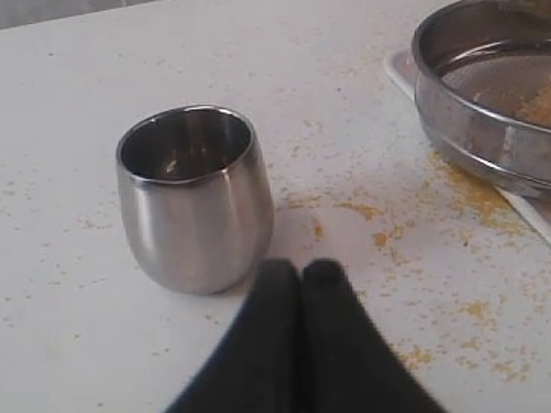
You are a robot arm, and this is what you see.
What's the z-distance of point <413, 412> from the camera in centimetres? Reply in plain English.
Around 7.8 centimetres.
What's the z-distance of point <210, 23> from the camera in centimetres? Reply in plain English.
Around 65.5 centimetres.
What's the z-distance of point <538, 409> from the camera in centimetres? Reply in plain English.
Around 31.2 centimetres.
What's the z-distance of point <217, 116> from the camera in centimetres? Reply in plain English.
Around 37.7 centimetres.
